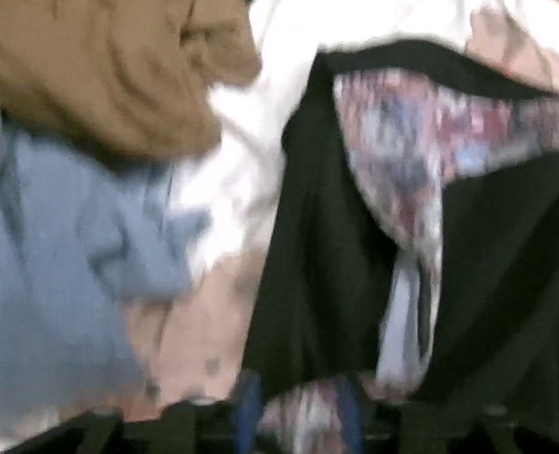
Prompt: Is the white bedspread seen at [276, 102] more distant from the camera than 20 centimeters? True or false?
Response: True.

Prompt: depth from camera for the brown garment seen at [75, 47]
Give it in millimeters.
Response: 270

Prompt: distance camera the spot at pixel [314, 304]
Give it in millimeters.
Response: 270

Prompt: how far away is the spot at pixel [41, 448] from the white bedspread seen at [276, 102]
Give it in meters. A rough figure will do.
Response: 0.34

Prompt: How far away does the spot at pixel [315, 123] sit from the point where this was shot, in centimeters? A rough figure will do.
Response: 31

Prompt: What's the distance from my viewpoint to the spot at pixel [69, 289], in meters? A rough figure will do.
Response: 0.21

